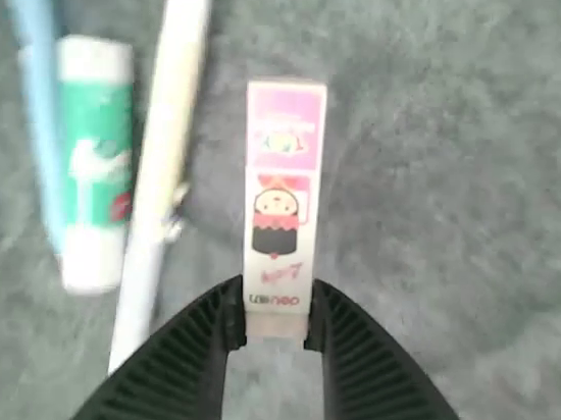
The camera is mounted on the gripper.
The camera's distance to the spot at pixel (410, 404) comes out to 85 mm.
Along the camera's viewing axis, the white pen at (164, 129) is 156 mm out.
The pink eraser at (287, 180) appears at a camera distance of 116 mm.
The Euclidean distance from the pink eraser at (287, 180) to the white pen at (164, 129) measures 60 mm.
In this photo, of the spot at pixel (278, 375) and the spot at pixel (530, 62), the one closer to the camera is the spot at pixel (530, 62).
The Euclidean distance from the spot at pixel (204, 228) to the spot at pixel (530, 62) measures 133 mm.
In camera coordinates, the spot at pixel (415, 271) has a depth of 179 mm.
